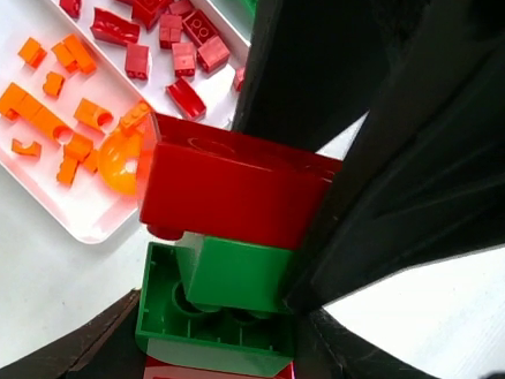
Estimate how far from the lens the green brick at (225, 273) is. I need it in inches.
4 in
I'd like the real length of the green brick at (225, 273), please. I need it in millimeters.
27 mm
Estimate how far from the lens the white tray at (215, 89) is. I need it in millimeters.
347 mm
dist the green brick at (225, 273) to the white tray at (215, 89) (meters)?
0.27 m
